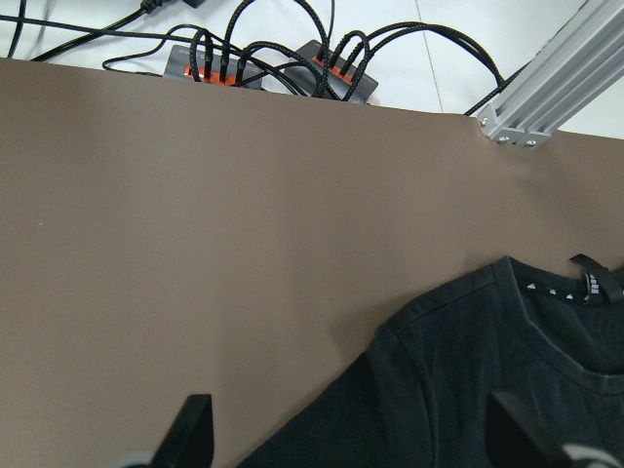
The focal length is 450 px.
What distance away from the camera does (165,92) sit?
1.137 ft

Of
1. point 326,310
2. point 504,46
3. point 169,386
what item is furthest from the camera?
point 504,46

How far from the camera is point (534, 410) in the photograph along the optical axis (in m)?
0.337

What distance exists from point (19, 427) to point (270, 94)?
28.7 centimetres

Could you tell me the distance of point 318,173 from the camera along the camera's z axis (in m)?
0.363

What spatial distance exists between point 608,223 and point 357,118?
280 millimetres

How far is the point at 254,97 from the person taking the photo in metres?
0.371

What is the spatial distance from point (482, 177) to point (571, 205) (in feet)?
0.345

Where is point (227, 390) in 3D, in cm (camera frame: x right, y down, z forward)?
(-5.1, 9.3, 27.4)

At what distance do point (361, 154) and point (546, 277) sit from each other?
192 millimetres

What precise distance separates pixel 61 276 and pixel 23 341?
0.042 metres

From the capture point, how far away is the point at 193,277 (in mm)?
297

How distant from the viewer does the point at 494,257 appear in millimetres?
388

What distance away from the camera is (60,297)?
0.879 feet

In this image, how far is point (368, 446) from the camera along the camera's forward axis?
282 millimetres

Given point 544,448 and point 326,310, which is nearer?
point 544,448

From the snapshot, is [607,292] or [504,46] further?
[504,46]

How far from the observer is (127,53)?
1.453ft

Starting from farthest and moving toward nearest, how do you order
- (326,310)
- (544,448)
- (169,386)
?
1. (326,310)
2. (169,386)
3. (544,448)

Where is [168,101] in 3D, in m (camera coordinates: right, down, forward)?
(-0.109, -0.102, 0.344)

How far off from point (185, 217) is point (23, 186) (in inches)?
3.97

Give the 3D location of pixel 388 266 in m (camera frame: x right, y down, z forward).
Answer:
(0.059, 0.023, 0.349)
